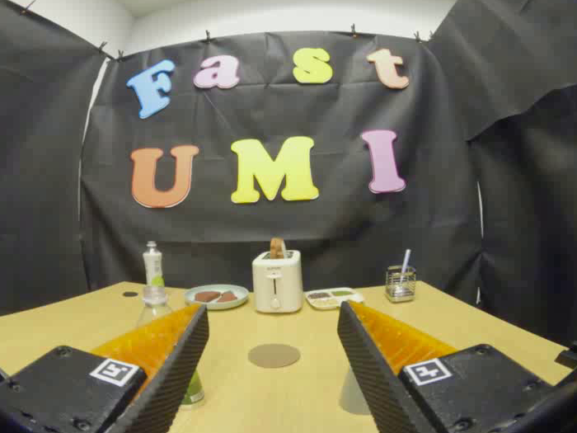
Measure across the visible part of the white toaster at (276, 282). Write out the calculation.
Actual span ~ 12.3 cm
Edge pixels: (253, 284), (302, 280)
Span in the image = sqrt((302 - 253)**2 + (284 - 280)**2) = 49 px
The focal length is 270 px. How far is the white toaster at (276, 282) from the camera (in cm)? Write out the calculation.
Distance from the camera = focal length * actual span / span in the image = 270 * 12.3 / 49 = 67.8 cm
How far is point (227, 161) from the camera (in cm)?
105.5
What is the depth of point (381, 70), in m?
1.043
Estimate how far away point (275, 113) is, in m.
1.060
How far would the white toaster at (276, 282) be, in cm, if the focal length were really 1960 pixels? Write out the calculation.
Distance from the camera = focal length * actual span / span in the image = 1960 * 12.3 / 49 = 492.0 cm
